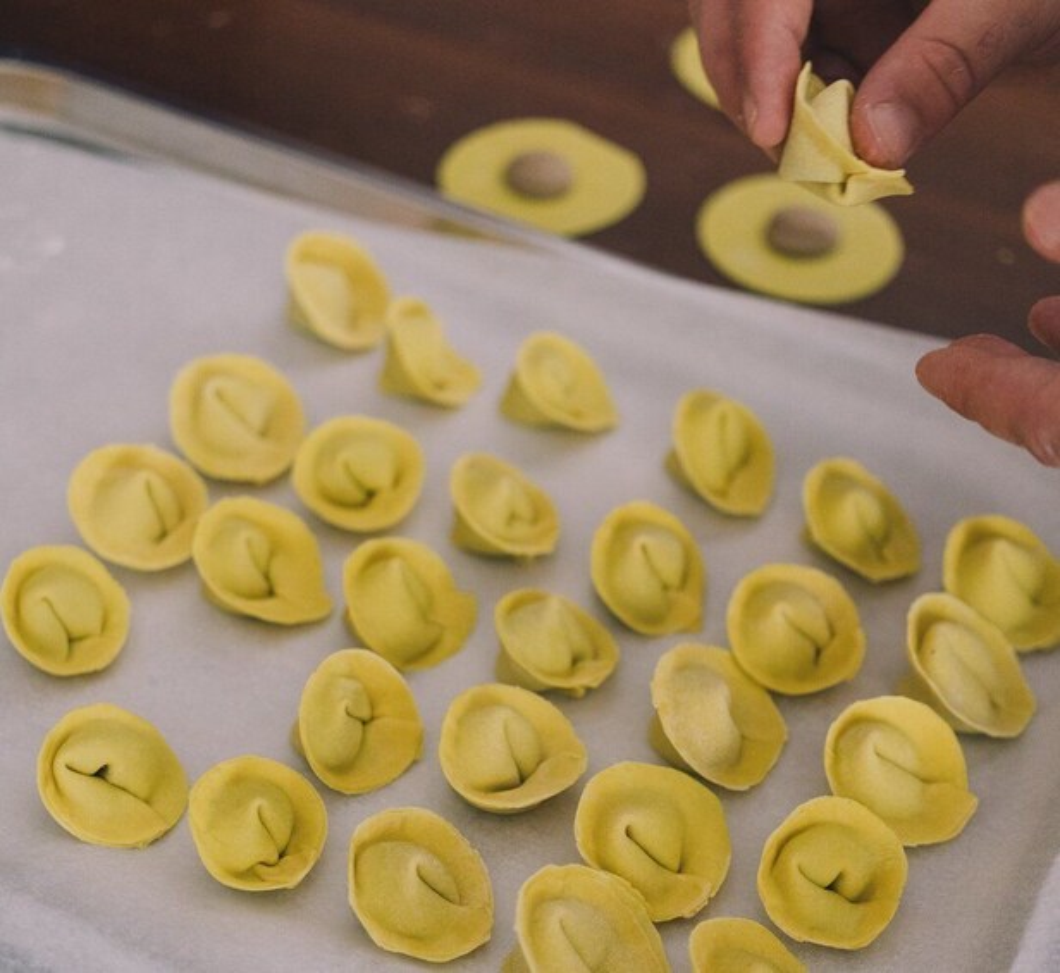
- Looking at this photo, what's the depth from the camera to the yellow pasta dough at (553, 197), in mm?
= 732
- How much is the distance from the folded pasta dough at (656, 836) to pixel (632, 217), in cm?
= 25.1
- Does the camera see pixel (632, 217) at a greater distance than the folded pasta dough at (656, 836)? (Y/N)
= Y
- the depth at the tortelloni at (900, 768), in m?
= 0.551
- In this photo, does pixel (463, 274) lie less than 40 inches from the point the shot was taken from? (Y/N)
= Y
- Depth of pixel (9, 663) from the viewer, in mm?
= 564
